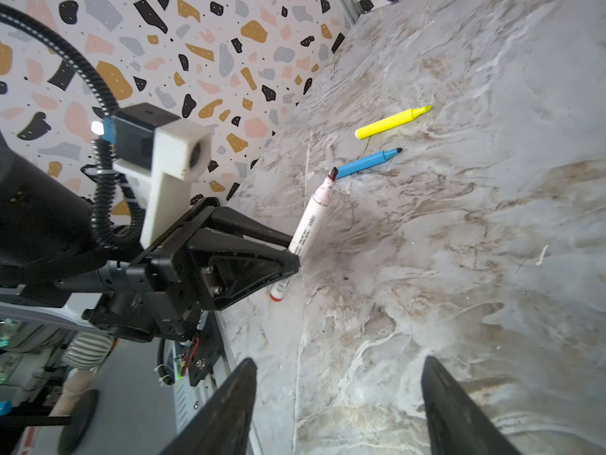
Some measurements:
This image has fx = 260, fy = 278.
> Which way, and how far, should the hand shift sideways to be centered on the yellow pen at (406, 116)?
right by 10.0 centimetres
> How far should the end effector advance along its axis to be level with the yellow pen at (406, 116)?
32.7 centimetres
